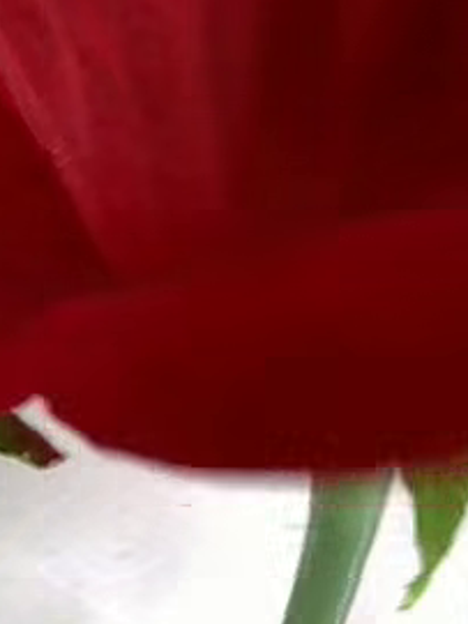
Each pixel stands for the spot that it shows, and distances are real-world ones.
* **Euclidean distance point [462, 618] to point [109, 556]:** 2 inches
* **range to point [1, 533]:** 4 inches
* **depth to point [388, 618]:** 5 inches
